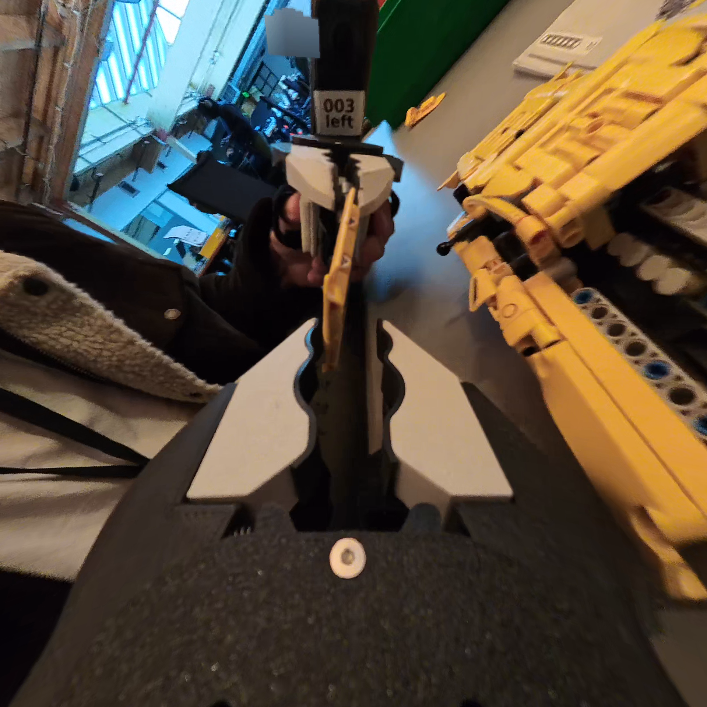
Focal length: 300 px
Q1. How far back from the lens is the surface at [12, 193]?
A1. 415.2cm

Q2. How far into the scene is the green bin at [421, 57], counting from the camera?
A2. 41.3cm

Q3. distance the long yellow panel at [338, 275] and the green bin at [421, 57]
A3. 49.6cm

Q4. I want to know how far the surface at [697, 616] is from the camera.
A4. 8.2cm

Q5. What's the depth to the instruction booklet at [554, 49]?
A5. 24.5cm

